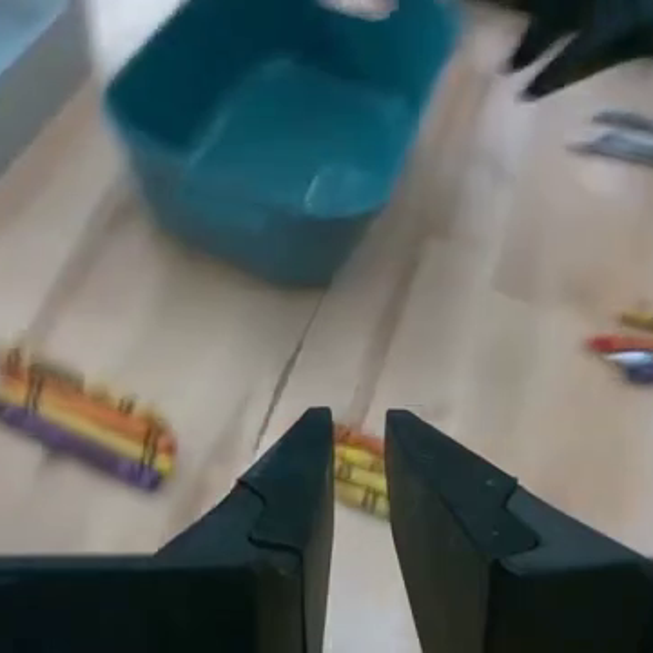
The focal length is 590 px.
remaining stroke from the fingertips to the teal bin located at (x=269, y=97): 329 millimetres
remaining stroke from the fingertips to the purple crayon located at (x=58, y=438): 133 millimetres
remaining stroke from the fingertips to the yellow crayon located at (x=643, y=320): 230 millimetres
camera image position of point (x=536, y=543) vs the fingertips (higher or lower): Lower
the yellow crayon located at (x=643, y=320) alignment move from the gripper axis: Right by 187 millimetres and down by 56 millimetres
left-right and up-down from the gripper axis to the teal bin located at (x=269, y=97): Left by 38 millimetres and up by 69 millimetres
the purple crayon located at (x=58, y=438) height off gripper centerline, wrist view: Down by 79 millimetres
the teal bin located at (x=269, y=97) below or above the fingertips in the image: Above
